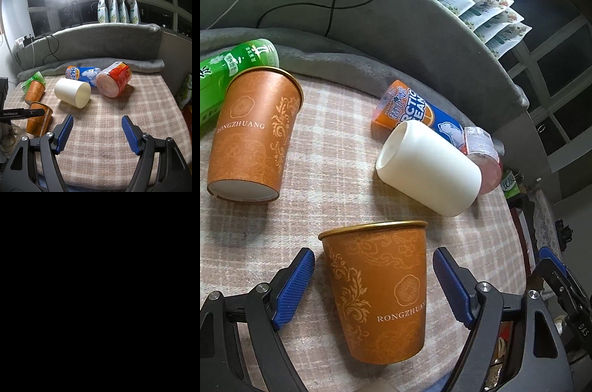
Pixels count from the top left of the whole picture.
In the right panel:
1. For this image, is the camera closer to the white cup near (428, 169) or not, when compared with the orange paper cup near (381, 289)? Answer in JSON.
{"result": false}
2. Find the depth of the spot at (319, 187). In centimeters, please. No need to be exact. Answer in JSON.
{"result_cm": 15}
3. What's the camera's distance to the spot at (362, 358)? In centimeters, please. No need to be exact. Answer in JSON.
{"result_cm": 8}
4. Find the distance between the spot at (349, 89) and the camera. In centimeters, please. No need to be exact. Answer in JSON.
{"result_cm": 24}
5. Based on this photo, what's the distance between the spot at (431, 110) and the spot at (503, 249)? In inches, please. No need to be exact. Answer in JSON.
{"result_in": 12}
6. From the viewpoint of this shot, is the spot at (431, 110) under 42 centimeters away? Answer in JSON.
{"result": true}
